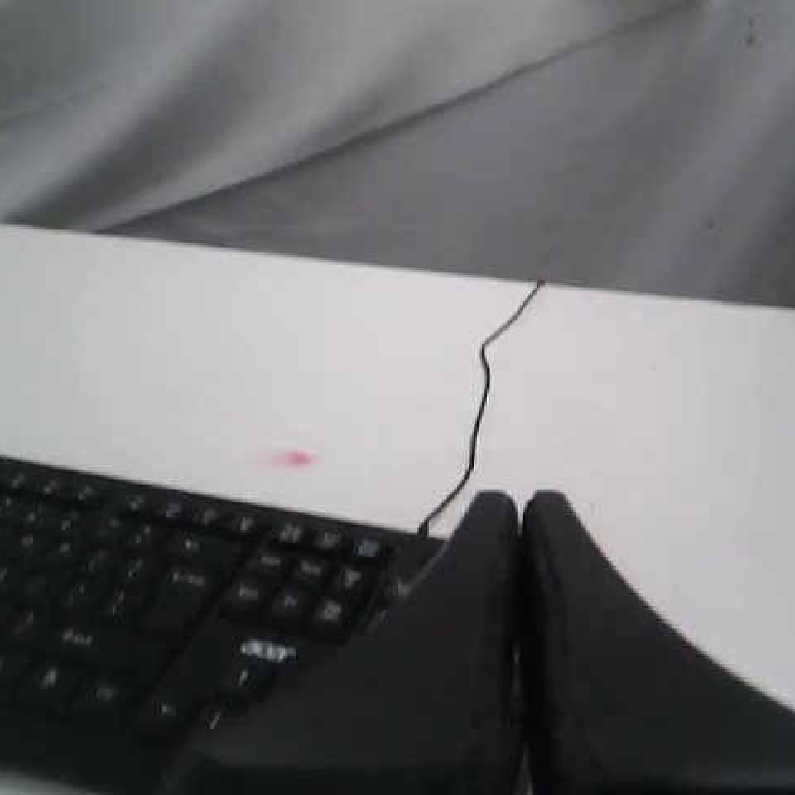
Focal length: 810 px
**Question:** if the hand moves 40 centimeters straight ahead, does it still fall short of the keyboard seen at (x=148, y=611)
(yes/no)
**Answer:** No

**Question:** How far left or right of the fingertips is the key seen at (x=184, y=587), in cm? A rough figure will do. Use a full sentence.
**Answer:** The lateral move that lines the hand up with the key seen at (x=184, y=587) is 13 centimeters left.

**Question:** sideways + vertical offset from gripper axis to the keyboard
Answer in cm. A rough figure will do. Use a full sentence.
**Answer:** The lateral and vertical move bringing the gripper in line with the keyboard is 14 centimeters left and 14 centimeters down.

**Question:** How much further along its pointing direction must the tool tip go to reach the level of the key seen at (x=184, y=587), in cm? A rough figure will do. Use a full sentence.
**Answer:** To be level with the key seen at (x=184, y=587), the gripper must still advance 19 centimeters.

